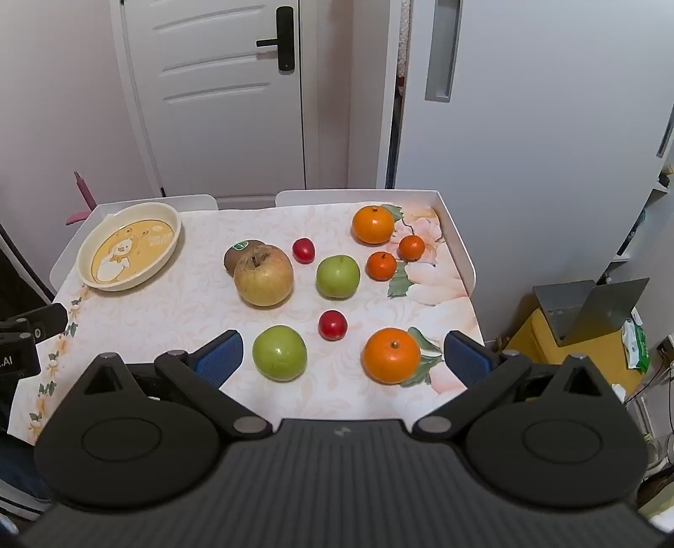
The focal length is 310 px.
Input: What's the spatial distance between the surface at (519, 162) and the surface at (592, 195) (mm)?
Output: Roughly 305 mm.
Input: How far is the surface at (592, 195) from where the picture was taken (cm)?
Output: Roughly 61.9 cm.
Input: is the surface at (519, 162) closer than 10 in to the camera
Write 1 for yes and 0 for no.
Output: 0
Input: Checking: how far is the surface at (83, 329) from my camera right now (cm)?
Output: Roughly 32.7 cm.
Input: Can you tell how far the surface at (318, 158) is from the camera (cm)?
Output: Roughly 137.1 cm.
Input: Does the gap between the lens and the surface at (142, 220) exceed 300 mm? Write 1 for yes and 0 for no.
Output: 1
